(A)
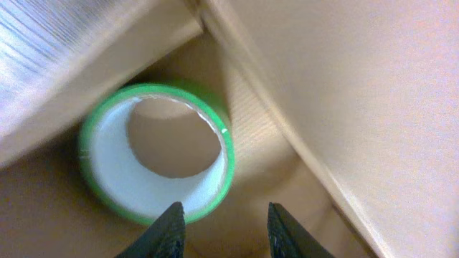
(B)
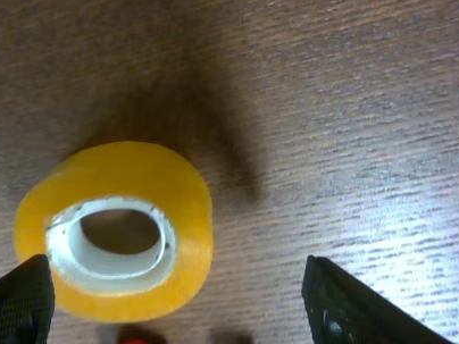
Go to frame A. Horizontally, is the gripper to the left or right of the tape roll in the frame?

Right.

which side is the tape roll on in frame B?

Left.

